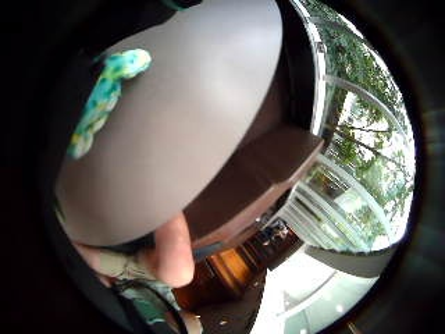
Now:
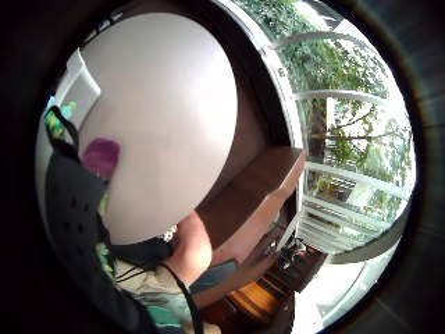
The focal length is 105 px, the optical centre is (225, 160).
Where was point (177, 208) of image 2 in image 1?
[143, 221]
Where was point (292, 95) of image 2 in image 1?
[325, 75]
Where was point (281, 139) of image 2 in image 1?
[301, 120]
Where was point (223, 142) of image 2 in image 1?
[240, 109]
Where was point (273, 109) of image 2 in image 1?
[301, 81]
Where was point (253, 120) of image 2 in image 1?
[275, 87]
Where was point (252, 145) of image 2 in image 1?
[266, 117]
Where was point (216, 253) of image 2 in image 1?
[201, 241]
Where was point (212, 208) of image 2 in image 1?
hidden
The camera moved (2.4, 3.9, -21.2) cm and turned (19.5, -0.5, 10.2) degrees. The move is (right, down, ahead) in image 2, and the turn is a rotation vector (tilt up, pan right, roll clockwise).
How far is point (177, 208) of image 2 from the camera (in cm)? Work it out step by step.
Same point in image 1: (143, 221)
Lens distortion: too large to triangulate
Depth by eye ~ 31.7 cm
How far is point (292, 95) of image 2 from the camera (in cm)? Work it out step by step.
Same point in image 1: (325, 75)
Lens distortion: too large to triangulate
Depth by eye ~ 103.8 cm
